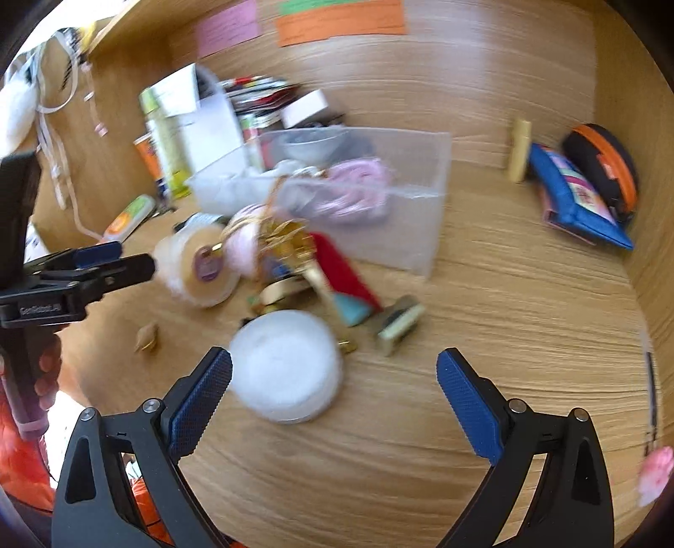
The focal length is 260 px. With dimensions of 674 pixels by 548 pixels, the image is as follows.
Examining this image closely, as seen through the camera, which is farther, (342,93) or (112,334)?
(342,93)

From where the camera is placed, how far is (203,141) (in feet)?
1.136

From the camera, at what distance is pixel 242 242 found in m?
0.180

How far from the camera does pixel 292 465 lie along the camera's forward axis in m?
0.119

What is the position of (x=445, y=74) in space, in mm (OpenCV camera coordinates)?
(166, -303, 269)

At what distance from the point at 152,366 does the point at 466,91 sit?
51.0cm

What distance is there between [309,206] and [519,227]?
231 millimetres

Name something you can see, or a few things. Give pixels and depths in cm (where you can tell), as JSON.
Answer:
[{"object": "blue pouch", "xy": [577, 198]}, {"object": "white lidded tub", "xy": [287, 363], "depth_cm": 13.6}, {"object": "clear plastic bin", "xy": [417, 236]}, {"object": "black-orange case", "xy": [603, 164]}]

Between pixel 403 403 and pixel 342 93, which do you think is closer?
pixel 403 403

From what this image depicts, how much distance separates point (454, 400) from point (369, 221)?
136 mm

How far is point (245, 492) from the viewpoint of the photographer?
10.6cm

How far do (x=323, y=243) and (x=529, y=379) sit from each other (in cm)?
16.8

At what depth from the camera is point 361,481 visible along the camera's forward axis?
108 mm

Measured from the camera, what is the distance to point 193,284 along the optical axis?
18.0 cm

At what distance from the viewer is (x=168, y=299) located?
0.223 metres

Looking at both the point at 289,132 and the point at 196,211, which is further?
the point at 196,211

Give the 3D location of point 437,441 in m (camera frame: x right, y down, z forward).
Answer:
(0.059, 0.092, 0.118)

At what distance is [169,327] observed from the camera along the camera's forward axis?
0.649 feet
